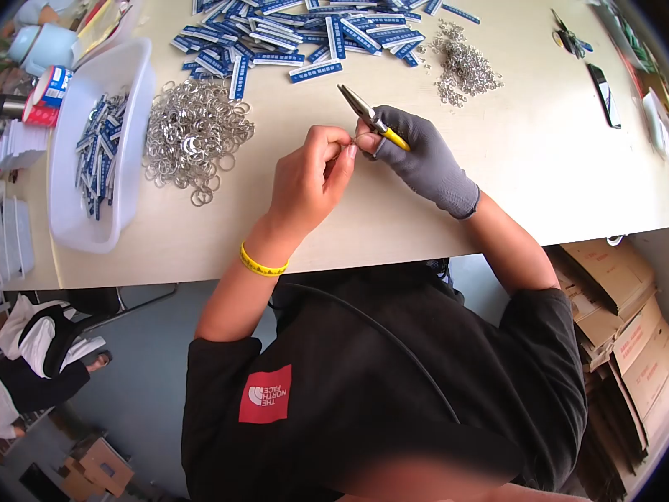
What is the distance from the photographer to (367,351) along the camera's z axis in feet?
0.78

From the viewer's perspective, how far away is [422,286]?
327mm

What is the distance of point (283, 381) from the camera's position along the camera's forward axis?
0.757 ft

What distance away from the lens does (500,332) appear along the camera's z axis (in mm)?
242

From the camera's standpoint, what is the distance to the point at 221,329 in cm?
30.1

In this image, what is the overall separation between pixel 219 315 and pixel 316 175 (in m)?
0.21

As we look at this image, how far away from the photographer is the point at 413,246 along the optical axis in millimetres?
331

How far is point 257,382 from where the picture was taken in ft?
0.77

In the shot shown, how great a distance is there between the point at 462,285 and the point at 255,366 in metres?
1.07

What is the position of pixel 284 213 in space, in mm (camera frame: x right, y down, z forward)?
(-51, -38, 256)

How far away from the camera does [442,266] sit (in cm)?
44.6

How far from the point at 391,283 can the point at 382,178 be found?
0.14 meters

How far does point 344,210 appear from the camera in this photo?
31.6 cm

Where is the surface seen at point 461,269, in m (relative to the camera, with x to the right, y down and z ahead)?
(0.572, 0.081, 1.060)

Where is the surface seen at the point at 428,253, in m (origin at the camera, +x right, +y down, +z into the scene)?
(0.127, 0.002, 0.333)

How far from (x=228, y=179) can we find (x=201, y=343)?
8.98 inches

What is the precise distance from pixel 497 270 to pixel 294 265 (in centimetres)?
28.5
